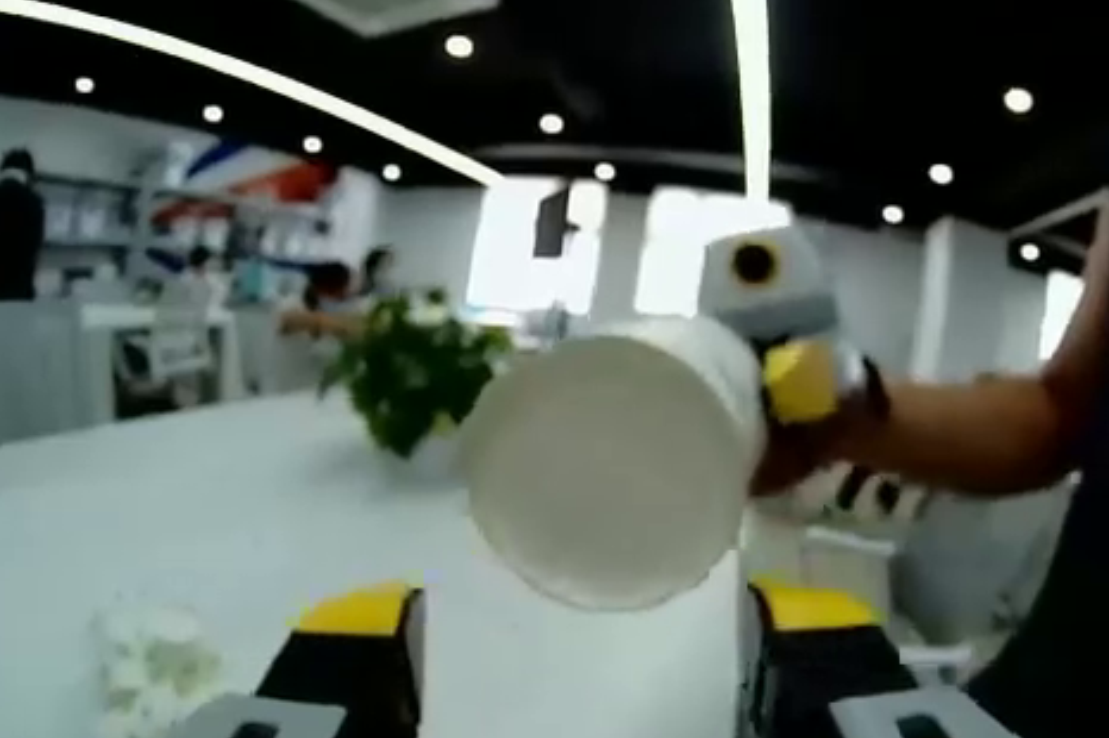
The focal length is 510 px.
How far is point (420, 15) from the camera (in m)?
2.06
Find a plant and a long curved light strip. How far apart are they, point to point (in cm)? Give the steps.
Plant: at (415, 370), depth ≈ 76.2 cm
Long curved light strip: at (384, 132), depth ≈ 425.2 cm
Difference in the image plane ≈ 278.7 cm
Depth difference = 425.2 − 76.2 = 349.0 cm
Distance = √(difference in the image plane² + depth difference²) = √(278.7² + 349.0²) = 446.6 cm
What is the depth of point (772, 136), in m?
3.80
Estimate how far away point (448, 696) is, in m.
0.38
